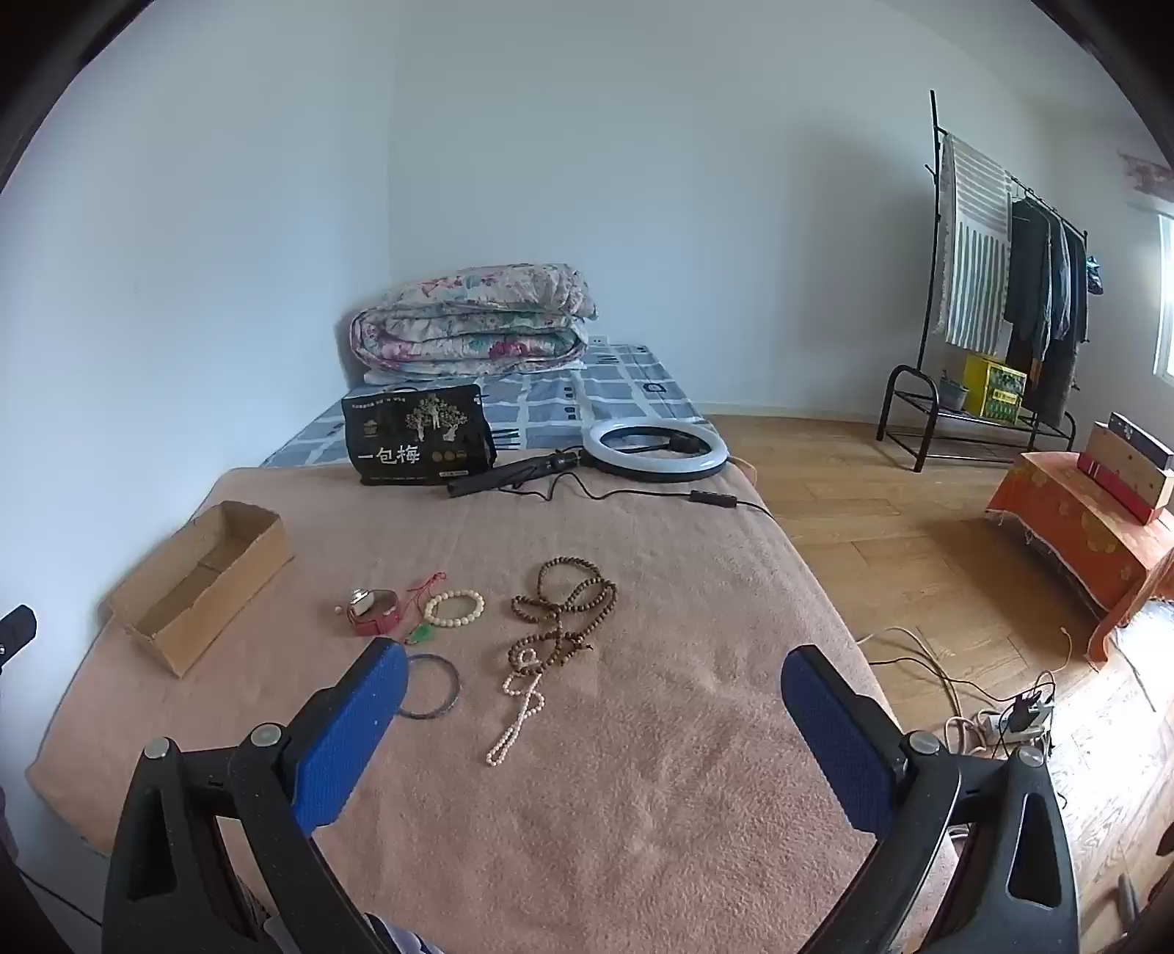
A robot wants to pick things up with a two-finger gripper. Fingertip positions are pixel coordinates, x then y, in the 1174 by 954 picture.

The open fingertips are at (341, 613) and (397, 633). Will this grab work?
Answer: Yes

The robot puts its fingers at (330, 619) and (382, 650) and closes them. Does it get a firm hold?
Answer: No

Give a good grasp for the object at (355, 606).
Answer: [[343, 626], [408, 600]]

